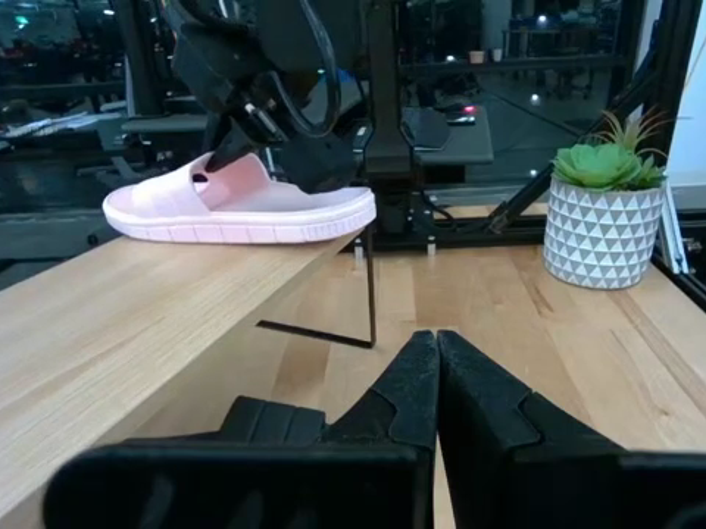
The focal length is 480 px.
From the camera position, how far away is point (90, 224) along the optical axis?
346.8 centimetres

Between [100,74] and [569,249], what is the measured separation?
3.376 meters

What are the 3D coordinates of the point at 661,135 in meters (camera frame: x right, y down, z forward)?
(0.394, -0.165, 0.576)

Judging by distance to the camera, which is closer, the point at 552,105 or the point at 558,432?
the point at 558,432

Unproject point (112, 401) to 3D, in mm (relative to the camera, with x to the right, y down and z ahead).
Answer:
(-117, 68, 241)

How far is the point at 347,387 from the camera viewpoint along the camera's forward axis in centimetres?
45.9

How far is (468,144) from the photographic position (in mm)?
1041

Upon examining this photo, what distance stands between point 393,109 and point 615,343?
37.3 cm

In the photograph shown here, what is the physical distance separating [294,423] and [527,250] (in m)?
0.478

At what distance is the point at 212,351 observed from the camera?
0.917 feet

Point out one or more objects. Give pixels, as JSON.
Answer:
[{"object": "pale pink slide", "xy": [236, 207]}]

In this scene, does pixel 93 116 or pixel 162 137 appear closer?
pixel 162 137

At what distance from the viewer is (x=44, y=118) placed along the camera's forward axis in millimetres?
2484

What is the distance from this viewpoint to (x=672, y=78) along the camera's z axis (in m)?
0.565

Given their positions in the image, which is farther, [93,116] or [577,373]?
[93,116]

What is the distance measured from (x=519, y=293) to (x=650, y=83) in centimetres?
31.9

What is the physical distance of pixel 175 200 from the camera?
408 mm

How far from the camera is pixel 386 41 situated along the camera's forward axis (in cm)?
55.2
